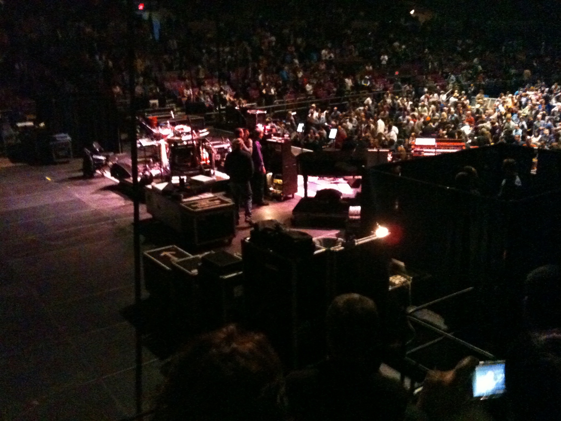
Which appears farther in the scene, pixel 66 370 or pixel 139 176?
pixel 139 176

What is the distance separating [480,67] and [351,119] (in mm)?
16931

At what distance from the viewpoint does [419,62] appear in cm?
2873

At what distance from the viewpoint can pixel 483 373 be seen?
99.0 inches

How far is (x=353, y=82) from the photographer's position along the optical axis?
22859mm

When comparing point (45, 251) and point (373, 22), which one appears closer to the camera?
point (45, 251)

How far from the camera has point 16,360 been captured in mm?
4605

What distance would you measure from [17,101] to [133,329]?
1247 centimetres

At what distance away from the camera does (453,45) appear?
3266 cm

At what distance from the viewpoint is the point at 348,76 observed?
23453 mm

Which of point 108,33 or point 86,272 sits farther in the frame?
point 108,33

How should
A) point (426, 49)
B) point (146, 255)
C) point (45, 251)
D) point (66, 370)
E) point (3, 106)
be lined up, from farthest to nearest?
1. point (426, 49)
2. point (3, 106)
3. point (45, 251)
4. point (146, 255)
5. point (66, 370)

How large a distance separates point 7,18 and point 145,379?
54.2 feet

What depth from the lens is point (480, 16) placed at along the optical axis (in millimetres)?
37938

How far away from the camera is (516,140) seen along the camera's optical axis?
41.7 feet

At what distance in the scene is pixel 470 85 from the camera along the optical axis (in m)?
25.7

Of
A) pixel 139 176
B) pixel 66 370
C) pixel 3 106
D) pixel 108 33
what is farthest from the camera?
pixel 108 33

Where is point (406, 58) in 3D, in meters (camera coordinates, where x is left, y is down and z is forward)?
(-6.68, -8.05, 28.20)

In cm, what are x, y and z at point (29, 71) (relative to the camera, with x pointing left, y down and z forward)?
(750, -415, 1590)

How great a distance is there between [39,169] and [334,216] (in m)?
7.92

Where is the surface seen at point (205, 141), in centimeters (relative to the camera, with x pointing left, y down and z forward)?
(147, -133, 1034)

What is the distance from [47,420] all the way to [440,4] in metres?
39.9

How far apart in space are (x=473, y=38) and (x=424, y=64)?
946cm
